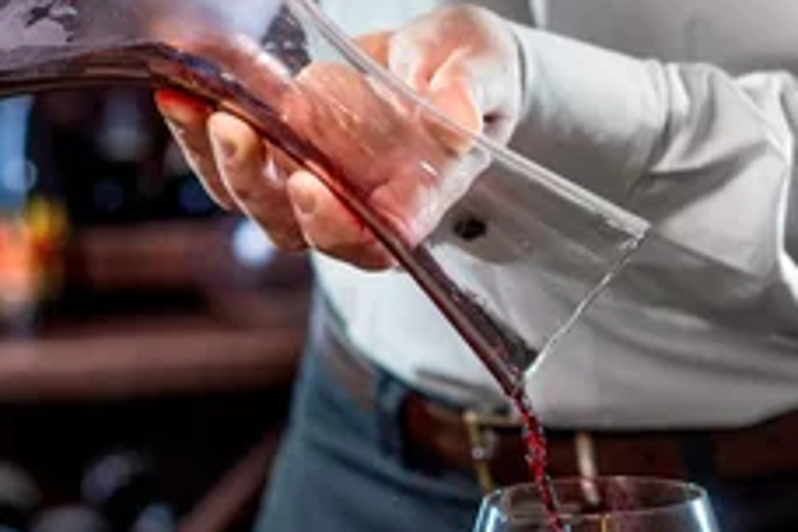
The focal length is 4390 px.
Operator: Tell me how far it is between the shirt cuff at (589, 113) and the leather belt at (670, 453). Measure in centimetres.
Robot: Around 28.6 cm.
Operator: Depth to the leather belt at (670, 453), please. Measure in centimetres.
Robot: Its depth is about 194.3 cm.
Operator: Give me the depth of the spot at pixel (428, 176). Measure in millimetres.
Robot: The spot at pixel (428, 176) sits about 1435 mm away.
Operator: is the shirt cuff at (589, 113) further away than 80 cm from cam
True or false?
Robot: True.
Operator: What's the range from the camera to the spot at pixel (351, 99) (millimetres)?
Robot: It's about 1430 mm away.
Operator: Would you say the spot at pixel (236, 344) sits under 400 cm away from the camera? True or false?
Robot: True.
